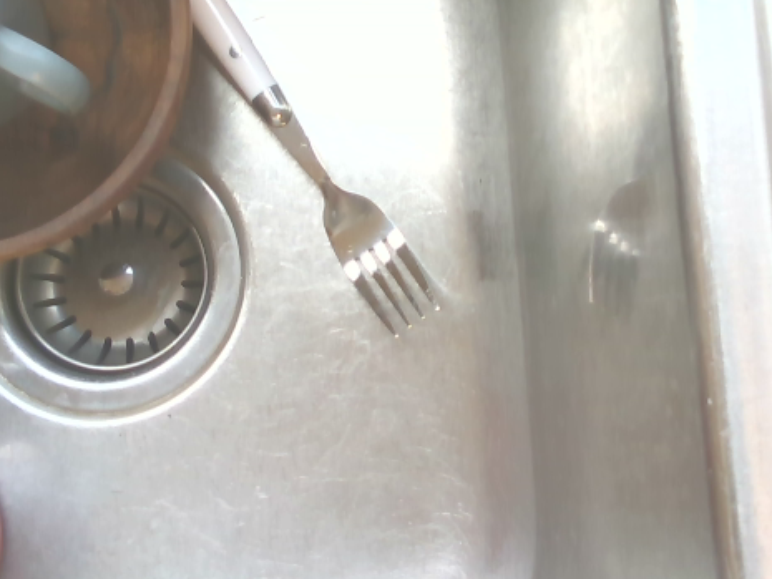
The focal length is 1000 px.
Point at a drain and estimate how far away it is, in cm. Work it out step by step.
Location: (108, 299)
Edges: (36, 340), (201, 244)
Apparent span = √((201 - 36)² + (340 - 244)²) = 191 px
Real span ≈ 7.8 cm
Distance from the camera = focal length × real span / apparent span = 1000 × 7.8 / 191 = 40.8 cm
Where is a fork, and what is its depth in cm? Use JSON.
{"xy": [371, 246], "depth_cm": 40.2}
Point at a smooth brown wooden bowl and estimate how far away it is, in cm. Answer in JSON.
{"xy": [0, 194], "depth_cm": 39.4}
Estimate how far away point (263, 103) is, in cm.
40.0
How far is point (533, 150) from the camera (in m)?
0.359
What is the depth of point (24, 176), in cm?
39.6
